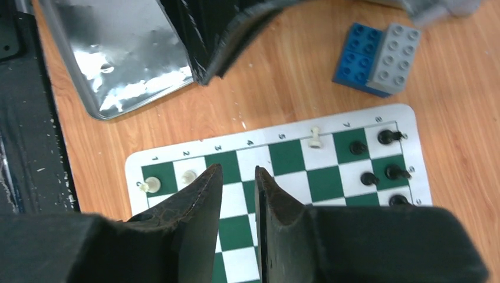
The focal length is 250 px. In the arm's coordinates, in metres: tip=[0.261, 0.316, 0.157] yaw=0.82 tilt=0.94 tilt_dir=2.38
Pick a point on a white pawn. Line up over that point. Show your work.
White pawn: pixel (315, 142)
Going straight down, the gripper lands at: (242, 163)
Error right in the image ≈ 0.082 m
Error up in the image ≈ 0.023 m
Image right, in the arm's axes = (cos(yaw), sin(yaw)) = (cos(0.82), sin(0.82)) = (0.682, 0.731)
Image up, in the arm's axes = (-sin(yaw), cos(yaw)) = (-0.731, 0.682)
Move = error right * image right + error up * image up = 0.082 * (0.682, 0.731) + 0.023 * (-0.731, 0.682) = (0.039, 0.076) m
New position = tip + move = (0.261, 0.316) + (0.039, 0.076) = (0.300, 0.392) m
Length of the move = sqrt(0.039^2 + 0.076^2) = 0.085 m
Lined up before moving (within 0.02 m)? 0.085 >= 0.02, so no
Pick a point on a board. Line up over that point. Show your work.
Board: pixel (316, 173)
Going straight down, the gripper lands at: (242, 163)
Error right in the image ≈ 0.083 m
Error up in the image ≈ -0.011 m
Image right, in the arm's axes = (cos(yaw), sin(yaw)) = (cos(0.82), sin(0.82)) = (0.682, 0.731)
Image up, in the arm's axes = (-sin(yaw), cos(yaw)) = (-0.731, 0.682)
Move = error right * image right + error up * image up = 0.083 * (0.682, 0.731) + (-0.011) * (-0.731, 0.682) = (0.065, 0.053) m
New position = tip + move = (0.261, 0.316) + (0.065, 0.053) = (0.326, 0.369) m
Length of the move = sqrt(0.065^2 + 0.053^2) = 0.084 m
Lined up before moving (within 0.02 m)? 0.084 >= 0.02, so no
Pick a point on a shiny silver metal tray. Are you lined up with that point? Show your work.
Shiny silver metal tray: pixel (120, 46)
Going straight down, the gripper lands at: (242, 163)
Error right in the image ≈ -0.144 m
Error up in the image ≈ 0.140 m
Image right, in the arm's axes = (cos(yaw), sin(yaw)) = (cos(0.82), sin(0.82)) = (0.682, 0.731)
Image up, in the arm's axes = (-sin(yaw), cos(yaw)) = (-0.731, 0.682)
Move = error right * image right + error up * image up = -0.144 * (0.682, 0.731) + 0.140 * (-0.731, 0.682) = (-0.201, -0.010) m
New position = tip + move = (0.261, 0.316) + (-0.201, -0.010) = (0.060, 0.306) m
Length of the move = sqrt((-0.201)^2 + (-0.010)^2) = 0.201 m
Lined up (within 0.02 m)? 0.201 >= 0.02, so no
